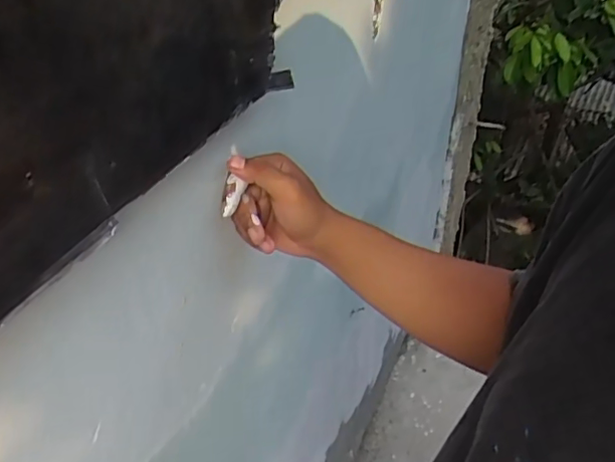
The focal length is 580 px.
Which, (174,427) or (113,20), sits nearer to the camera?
(113,20)

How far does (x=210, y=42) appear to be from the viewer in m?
0.40

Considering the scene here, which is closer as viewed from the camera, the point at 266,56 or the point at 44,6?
the point at 44,6

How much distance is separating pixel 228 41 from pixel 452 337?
0.33 meters

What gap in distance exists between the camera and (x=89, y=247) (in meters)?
0.32

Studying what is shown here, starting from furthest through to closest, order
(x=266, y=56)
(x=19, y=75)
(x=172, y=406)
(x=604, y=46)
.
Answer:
(x=604, y=46), (x=172, y=406), (x=266, y=56), (x=19, y=75)

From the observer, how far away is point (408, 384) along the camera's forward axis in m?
1.79

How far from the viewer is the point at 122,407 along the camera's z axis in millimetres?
461

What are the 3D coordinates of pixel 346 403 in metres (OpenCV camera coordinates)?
(0.087, 0.387, 1.295)

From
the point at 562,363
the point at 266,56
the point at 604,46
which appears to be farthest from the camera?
the point at 604,46

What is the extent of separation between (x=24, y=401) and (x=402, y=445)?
1.45 m

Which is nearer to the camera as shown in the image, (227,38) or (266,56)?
(227,38)

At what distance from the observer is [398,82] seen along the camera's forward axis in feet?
4.19

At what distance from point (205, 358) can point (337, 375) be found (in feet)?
2.05

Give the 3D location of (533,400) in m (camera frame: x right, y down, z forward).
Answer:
(0.115, 0.086, 0.294)

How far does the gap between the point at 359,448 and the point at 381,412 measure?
13.7 centimetres

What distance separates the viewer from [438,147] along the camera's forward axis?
1.65 meters

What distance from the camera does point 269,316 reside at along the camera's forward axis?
2.348 feet

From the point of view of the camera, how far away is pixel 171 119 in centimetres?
37.6

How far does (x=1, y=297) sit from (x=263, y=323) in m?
0.45

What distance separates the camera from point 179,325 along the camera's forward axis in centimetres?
51.3

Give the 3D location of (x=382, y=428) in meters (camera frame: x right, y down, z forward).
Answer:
(0.219, 0.577, 1.683)

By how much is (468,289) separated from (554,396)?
0.837 feet
